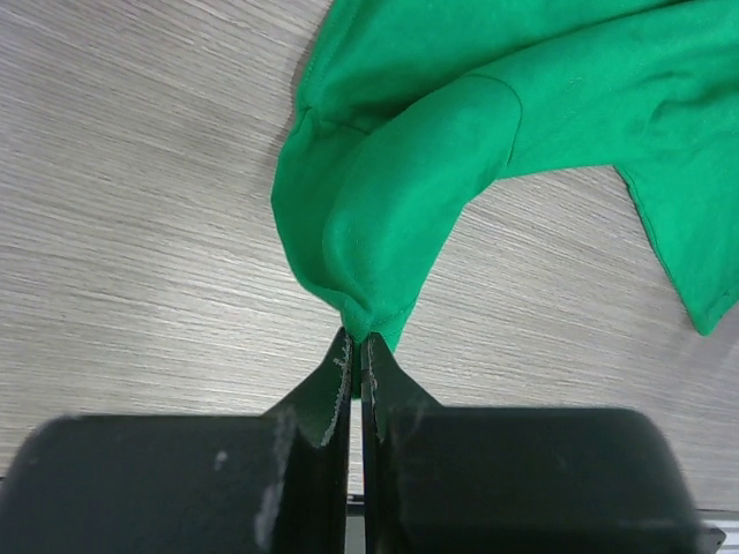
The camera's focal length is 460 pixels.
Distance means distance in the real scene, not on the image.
The estimated distance from point column 649, row 352 to point column 358, row 322 is 36.0 centimetres.
The front-to-back separation from point column 72, row 319 back to point column 649, row 352 is 17.2 centimetres.
Between point column 721, row 297 and point column 53, row 269, the greater distance from the camera belongs to point column 721, row 297.
